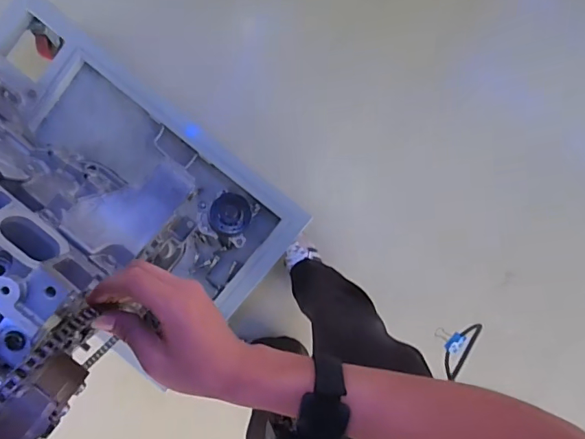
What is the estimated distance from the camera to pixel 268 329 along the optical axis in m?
1.28

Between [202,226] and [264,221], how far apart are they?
0.16 metres

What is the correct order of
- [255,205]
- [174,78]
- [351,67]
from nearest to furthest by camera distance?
[255,205]
[351,67]
[174,78]

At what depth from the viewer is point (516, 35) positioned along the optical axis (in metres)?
1.52

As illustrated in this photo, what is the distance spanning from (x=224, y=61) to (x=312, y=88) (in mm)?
394

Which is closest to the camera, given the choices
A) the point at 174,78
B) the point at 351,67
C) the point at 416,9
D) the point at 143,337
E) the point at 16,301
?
the point at 16,301

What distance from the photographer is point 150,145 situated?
1128 millimetres

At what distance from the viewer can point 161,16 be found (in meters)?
1.78

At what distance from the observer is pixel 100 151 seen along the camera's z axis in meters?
1.13

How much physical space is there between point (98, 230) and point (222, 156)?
0.72m

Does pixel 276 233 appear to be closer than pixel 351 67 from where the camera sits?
Yes

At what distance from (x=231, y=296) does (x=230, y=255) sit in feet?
0.35

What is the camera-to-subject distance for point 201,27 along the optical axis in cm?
182.0

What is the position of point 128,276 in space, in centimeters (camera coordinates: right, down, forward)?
(-12.1, 4.2, 31.9)

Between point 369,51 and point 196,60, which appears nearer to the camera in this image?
point 369,51

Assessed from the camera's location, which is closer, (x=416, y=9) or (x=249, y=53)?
(x=416, y=9)

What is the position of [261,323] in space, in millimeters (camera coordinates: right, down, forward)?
(-93, 290, 1279)

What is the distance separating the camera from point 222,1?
1770mm

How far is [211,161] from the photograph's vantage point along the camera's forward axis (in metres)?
1.13

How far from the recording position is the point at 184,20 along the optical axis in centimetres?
180.4

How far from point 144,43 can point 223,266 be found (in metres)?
1.15

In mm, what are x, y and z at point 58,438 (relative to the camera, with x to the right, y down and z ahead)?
(-879, 821, 1609)

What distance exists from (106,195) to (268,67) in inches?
58.83
